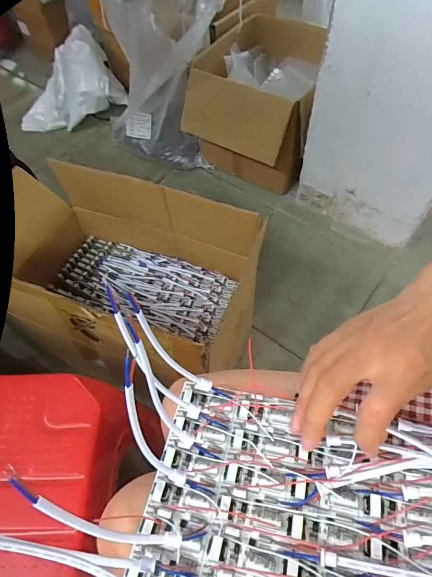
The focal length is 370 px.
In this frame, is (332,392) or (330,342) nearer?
(332,392)

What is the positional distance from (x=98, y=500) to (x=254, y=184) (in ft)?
3.583

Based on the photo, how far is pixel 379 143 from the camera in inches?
36.57

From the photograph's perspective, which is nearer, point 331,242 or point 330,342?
point 330,342

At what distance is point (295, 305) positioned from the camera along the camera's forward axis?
1.052 metres

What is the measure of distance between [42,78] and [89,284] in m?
1.457

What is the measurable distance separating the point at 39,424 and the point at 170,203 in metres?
0.472

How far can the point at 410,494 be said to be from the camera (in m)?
0.263

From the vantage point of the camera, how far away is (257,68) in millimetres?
1295

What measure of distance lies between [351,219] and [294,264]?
236 mm

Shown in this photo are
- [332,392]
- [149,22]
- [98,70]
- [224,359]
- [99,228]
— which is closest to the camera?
[332,392]

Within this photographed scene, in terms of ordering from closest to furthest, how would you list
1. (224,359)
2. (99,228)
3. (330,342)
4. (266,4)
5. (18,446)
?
(330,342) < (18,446) < (224,359) < (99,228) < (266,4)

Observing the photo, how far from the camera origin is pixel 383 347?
0.266 meters

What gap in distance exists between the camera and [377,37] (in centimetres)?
70.1

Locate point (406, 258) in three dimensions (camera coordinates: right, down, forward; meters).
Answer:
(0.564, -0.089, 1.097)

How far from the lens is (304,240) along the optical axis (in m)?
1.166

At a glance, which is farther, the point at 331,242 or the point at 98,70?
the point at 98,70

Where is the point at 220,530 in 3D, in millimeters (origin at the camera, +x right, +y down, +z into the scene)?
(3, 177, 272)

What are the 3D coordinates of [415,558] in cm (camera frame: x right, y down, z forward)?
(13.2, 17.8, 24.5)

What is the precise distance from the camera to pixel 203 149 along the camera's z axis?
130.6cm

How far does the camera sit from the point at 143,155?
1.351 m

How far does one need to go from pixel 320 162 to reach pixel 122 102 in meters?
0.900

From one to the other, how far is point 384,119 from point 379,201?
23.2cm
